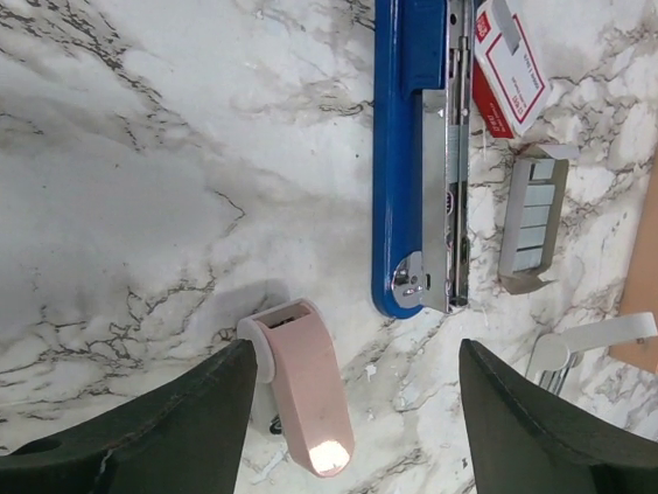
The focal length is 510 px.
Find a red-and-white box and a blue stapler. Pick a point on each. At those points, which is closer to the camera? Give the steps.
Red-and-white box: pixel (511, 88), depth ~ 24.1 cm
Blue stapler: pixel (421, 108), depth ~ 21.4 cm
Comparison: 21.4 < 24.1
Closer to the camera: blue stapler
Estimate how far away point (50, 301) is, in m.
0.15
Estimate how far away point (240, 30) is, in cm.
16.7
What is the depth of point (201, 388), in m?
0.10
